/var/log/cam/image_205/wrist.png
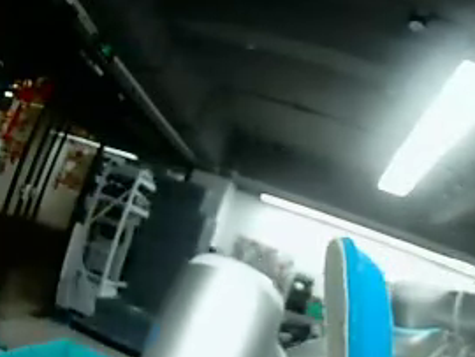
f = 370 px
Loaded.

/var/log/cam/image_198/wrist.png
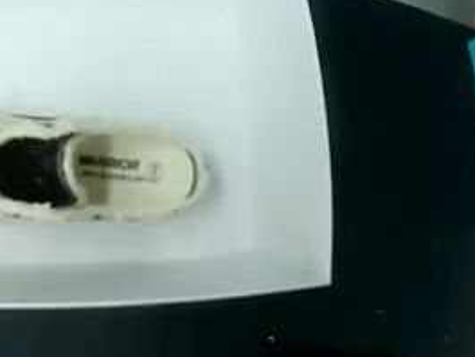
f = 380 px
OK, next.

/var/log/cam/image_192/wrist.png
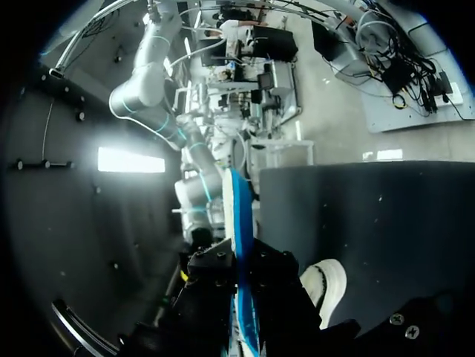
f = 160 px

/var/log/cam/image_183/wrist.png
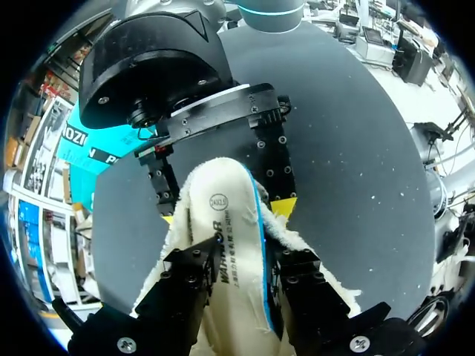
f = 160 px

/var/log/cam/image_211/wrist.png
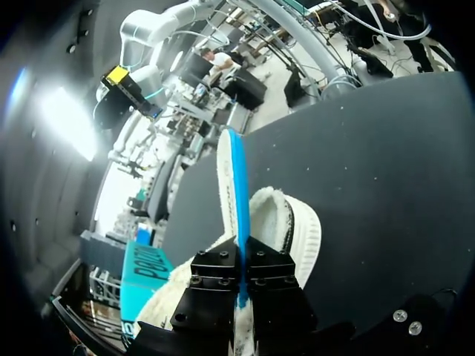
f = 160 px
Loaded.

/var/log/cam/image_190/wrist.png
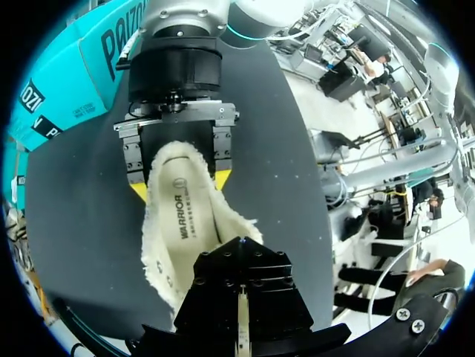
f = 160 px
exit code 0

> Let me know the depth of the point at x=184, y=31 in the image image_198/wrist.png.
approximately 1.2 ft
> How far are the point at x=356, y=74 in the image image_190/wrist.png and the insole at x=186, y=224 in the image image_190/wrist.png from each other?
approximately 7.1 ft
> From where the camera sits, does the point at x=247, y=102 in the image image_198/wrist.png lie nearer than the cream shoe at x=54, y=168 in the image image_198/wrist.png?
no
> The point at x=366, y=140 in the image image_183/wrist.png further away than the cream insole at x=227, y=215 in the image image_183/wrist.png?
yes
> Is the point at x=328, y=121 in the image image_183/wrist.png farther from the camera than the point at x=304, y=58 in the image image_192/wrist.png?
no
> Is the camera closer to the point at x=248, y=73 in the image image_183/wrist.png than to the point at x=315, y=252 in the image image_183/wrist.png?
no
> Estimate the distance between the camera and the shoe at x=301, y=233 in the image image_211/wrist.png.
approximately 0.4 ft
